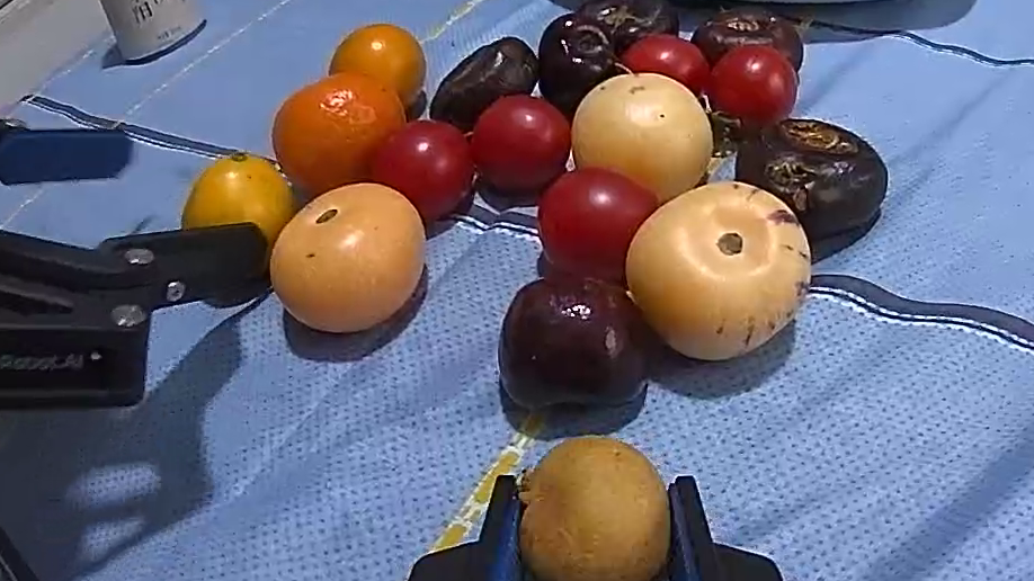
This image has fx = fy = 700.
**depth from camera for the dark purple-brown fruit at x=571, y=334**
About 141 millimeters.

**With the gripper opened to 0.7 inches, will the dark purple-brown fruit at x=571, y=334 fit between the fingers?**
no

